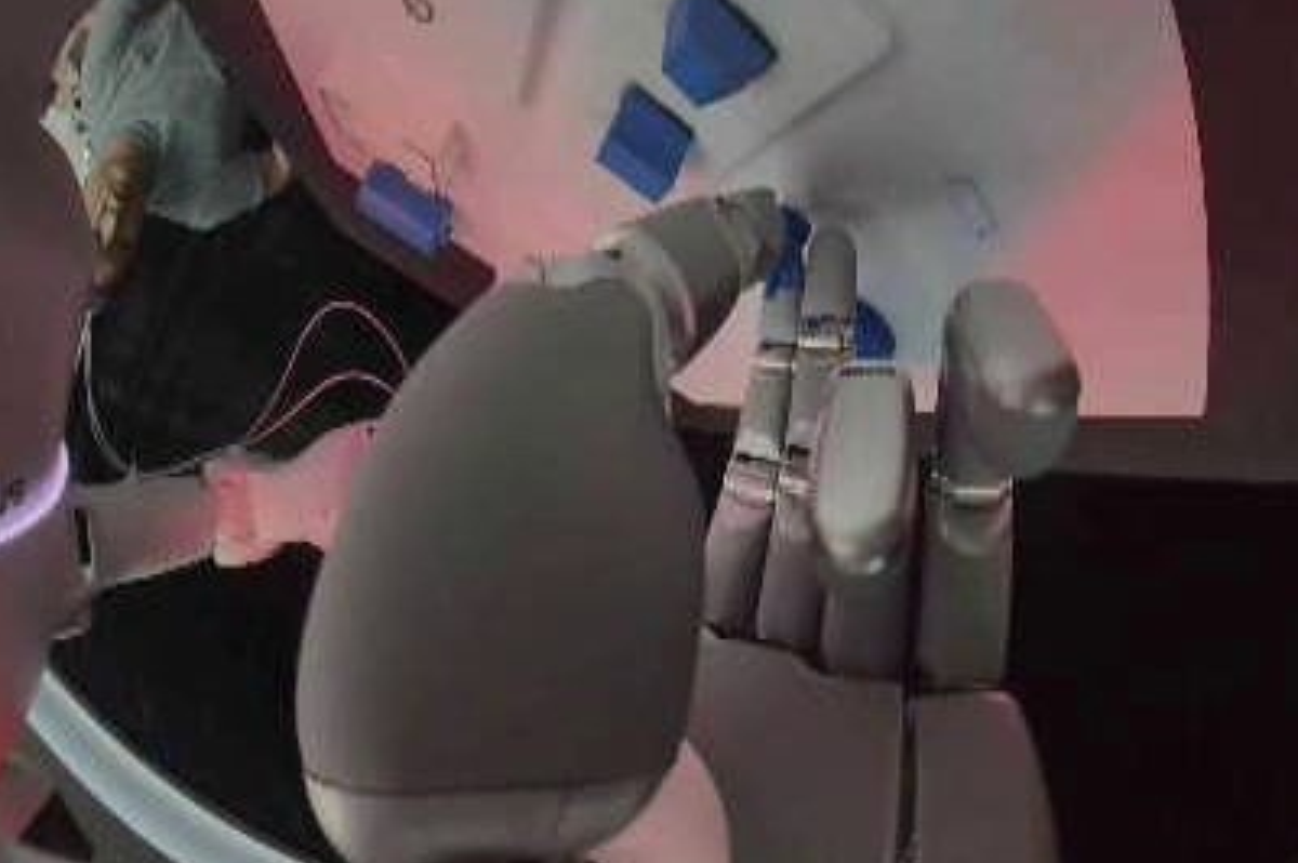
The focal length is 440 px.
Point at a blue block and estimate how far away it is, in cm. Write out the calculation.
Position in the image: (647, 144)
Edges: (619, 177), (670, 110)
Apparent span = sqrt((670 - 619)^2 + (177 - 110)^2) = 84 px
True span: about 2.1 cm
Distance = focal length * true span / apparent span = 440 * 2.1 / 84 = 11.0 cm
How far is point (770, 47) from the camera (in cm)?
8.5
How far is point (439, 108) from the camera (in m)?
0.164
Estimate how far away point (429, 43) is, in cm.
12.5
